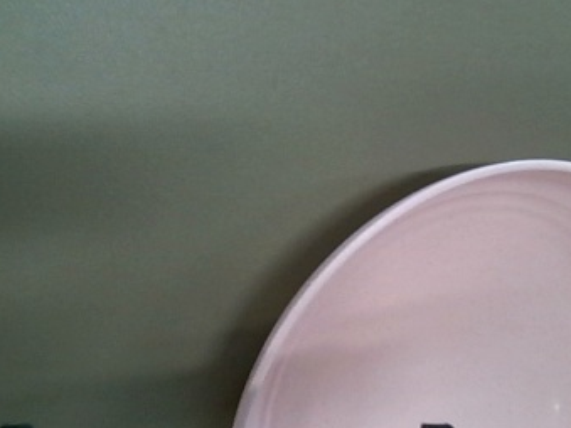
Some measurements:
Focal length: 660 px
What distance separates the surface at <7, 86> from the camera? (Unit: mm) 168 millimeters.
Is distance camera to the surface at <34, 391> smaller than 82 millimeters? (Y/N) N.
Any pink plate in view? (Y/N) Y.
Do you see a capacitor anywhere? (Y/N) N.
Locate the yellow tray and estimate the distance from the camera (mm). Can't see any yellow tray.
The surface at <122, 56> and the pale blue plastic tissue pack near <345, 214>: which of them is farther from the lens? No pale blue plastic tissue pack in view.
